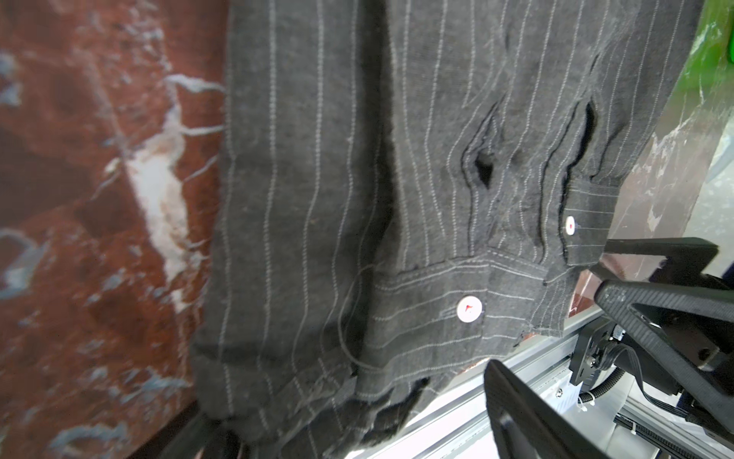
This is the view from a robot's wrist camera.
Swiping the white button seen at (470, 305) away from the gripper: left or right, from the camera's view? Right.
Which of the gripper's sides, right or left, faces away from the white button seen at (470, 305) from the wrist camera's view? Left.
